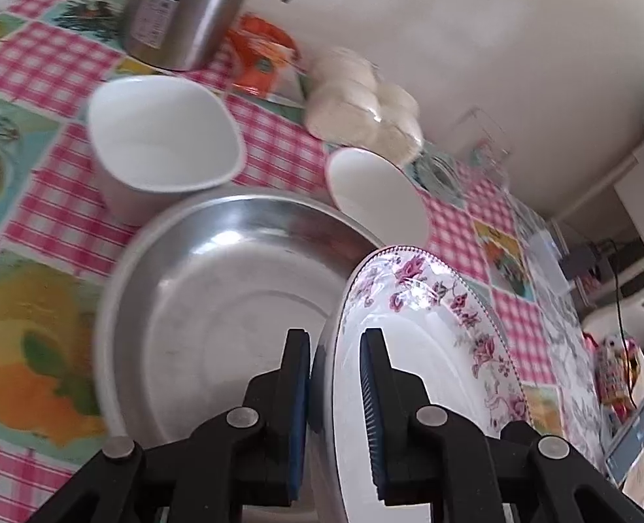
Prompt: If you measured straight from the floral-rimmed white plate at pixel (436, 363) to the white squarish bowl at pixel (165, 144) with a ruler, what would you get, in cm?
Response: It's about 26.8 cm.

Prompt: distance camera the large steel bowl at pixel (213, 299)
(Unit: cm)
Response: Roughly 24.3 cm.

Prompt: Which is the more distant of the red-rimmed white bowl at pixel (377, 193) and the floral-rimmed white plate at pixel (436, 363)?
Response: The red-rimmed white bowl is the farther one.

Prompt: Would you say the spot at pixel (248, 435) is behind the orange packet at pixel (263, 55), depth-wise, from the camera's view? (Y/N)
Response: N.

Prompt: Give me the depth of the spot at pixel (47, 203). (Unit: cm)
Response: About 23.5 cm.

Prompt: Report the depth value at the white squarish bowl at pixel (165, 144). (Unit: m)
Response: About 0.309 m from the camera.

